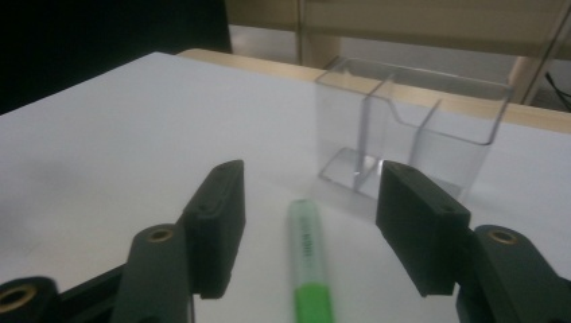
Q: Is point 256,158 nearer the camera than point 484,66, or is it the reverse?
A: point 256,158
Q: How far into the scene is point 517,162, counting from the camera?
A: 29.2 centimeters
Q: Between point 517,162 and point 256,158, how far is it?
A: 26.8 centimeters
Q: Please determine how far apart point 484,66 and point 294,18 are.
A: 134.0 centimeters
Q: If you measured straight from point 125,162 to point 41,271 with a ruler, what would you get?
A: 13.7 centimeters
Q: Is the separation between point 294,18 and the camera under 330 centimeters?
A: yes
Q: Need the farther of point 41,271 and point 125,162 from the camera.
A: point 125,162
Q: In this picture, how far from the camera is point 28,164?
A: 34.6 centimeters
